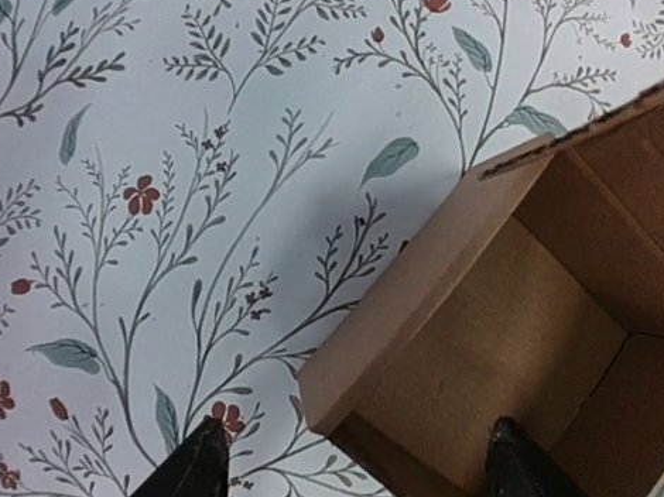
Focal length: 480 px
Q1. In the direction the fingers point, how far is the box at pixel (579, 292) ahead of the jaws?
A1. 9 centimeters.

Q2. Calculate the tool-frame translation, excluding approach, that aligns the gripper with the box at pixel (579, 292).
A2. Right by 9 centimeters, then down by 3 centimeters.

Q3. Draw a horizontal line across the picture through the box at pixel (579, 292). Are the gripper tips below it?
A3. Yes.

